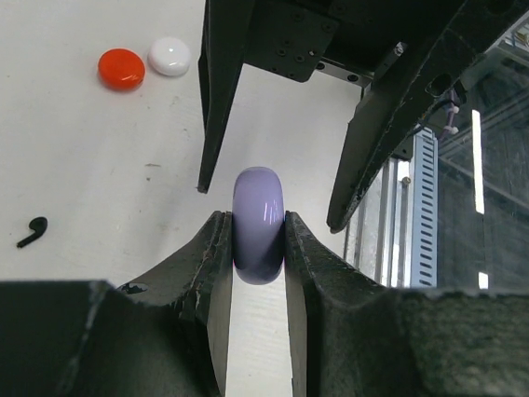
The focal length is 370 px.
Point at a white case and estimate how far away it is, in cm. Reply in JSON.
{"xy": [169, 56], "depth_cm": 42.2}
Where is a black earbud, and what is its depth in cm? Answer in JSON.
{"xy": [38, 225], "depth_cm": 32.8}
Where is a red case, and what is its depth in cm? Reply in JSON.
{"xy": [121, 68], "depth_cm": 39.8}
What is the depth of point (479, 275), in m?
0.475
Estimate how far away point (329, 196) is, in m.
0.443
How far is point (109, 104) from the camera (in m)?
0.397
